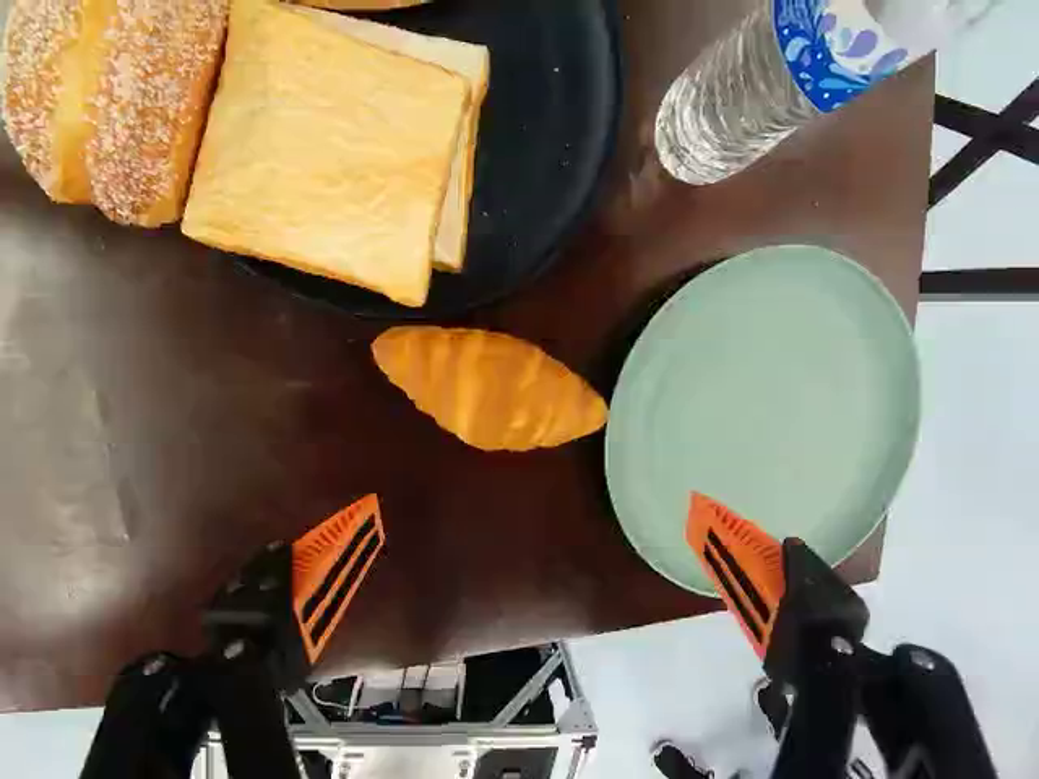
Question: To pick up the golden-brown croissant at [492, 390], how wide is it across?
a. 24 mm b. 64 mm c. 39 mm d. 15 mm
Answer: b

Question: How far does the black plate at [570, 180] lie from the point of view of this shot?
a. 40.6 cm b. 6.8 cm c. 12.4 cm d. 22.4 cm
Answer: d

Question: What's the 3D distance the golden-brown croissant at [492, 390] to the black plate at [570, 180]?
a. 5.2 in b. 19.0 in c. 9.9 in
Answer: a

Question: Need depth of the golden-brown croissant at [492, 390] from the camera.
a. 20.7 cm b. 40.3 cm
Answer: a

